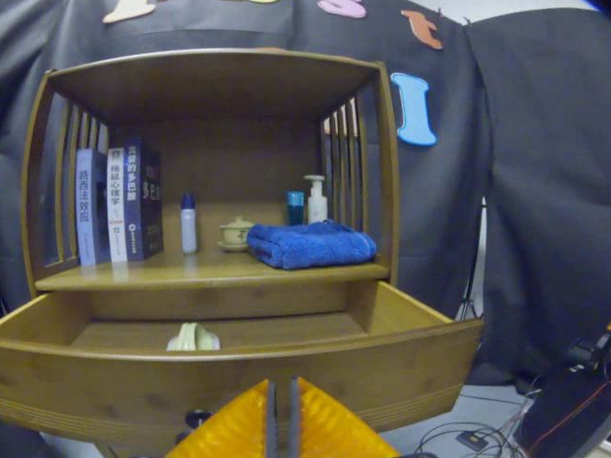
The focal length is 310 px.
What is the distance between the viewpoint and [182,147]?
0.69 meters

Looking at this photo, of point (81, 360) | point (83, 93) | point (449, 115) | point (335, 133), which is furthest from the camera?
point (449, 115)

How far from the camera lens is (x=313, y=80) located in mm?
531

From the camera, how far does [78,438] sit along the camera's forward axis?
6.16 inches

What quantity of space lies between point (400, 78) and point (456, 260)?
30.63 inches

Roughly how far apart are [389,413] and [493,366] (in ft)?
3.96

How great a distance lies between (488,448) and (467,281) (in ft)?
2.60

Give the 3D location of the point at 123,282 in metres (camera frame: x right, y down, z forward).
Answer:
(-0.244, 0.076, 0.355)

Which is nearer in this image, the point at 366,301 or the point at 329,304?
the point at 366,301

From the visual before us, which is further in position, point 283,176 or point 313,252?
point 283,176

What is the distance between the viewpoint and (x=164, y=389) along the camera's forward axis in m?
0.18

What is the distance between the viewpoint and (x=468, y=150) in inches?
38.59

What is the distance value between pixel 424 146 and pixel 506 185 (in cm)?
42.5

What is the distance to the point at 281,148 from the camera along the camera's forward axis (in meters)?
0.75

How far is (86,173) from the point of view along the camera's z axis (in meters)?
0.47

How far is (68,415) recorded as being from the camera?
157mm

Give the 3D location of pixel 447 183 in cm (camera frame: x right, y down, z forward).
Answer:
(48.1, -18.9, 95.6)

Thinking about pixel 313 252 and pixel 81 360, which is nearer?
pixel 81 360

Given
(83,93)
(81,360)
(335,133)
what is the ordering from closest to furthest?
(81,360) → (83,93) → (335,133)

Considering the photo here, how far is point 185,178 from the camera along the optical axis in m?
0.69

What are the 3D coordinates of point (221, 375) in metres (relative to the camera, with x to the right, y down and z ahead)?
(-0.059, 0.118, 0.187)

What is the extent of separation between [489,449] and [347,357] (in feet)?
3.14

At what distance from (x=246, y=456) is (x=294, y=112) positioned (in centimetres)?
76.0
